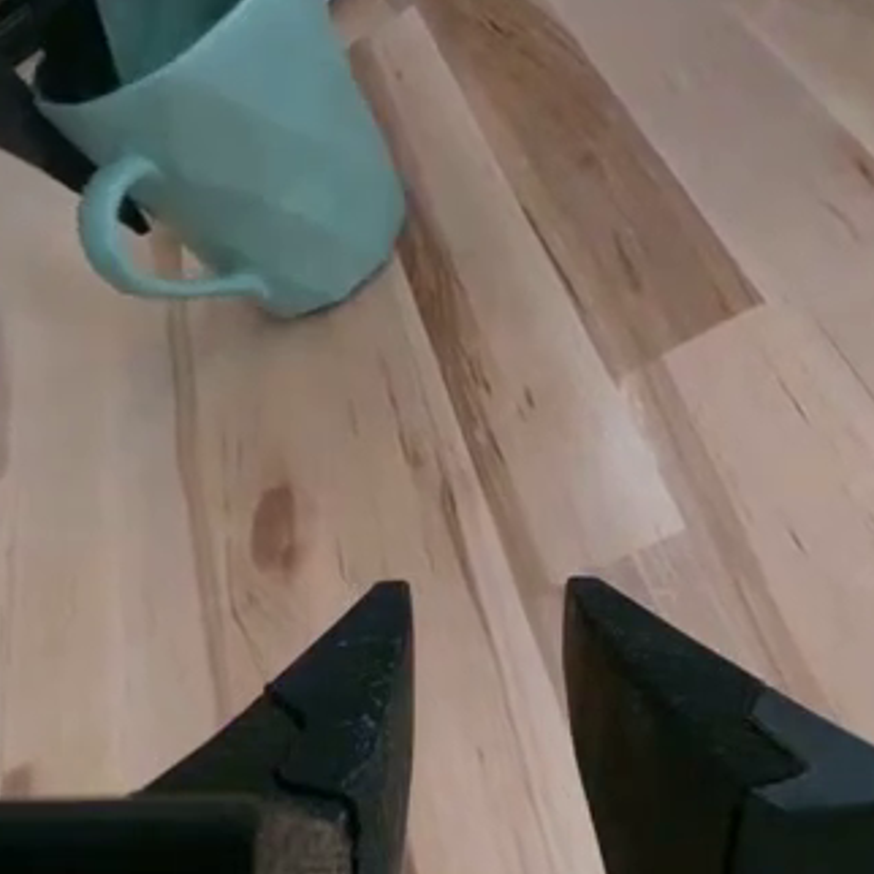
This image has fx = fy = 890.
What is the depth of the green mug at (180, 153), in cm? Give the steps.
True size ≈ 9.3 cm
Endpoints: (77, 191), (360, 88)
Apparent size = √((360 − 77)² + (191 − 88)²) = 301 px
Depth = focal length × true size / apparent size = 890 × 9.3 / 301 = 27.5 cm
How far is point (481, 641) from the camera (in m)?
0.22
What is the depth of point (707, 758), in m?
0.07
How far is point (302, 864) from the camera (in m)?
0.04
